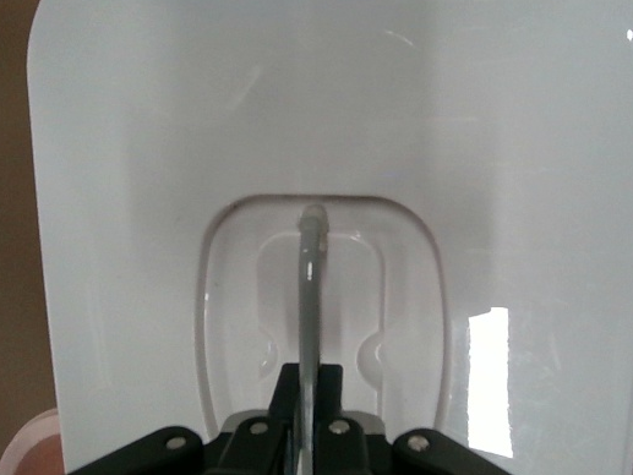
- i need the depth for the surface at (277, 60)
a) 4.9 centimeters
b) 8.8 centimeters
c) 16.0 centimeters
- c)
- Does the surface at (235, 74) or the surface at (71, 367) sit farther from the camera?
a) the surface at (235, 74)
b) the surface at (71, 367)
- b)
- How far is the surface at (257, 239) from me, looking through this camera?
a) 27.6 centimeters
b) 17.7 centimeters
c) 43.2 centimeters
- b)
